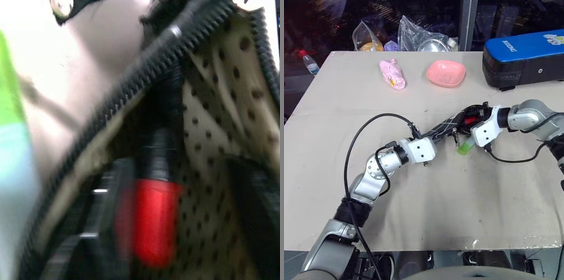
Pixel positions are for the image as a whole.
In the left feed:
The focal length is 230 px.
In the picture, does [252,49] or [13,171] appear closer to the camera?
[252,49]

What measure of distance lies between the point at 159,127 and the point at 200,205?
43mm

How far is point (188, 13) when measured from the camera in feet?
0.21

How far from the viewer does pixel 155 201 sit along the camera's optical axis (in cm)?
8.9

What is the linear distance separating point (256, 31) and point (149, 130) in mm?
56

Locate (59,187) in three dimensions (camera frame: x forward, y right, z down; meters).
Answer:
(0.067, -0.023, 0.014)

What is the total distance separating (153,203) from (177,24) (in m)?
0.06

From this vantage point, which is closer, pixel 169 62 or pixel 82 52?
pixel 169 62

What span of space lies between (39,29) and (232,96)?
0.09 m

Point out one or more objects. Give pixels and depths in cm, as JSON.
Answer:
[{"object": "red marker", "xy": [154, 218], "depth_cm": 8.8}]

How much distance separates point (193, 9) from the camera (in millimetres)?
64

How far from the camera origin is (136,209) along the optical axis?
0.295ft

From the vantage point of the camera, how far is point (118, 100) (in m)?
0.07

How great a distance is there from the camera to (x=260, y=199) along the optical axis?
0.216 feet

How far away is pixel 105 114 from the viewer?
0.227 feet

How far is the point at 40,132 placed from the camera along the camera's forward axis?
0.12m

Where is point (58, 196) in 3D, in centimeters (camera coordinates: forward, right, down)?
(6.7, -2.3, 1.6)

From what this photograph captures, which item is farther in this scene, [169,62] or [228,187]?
[228,187]
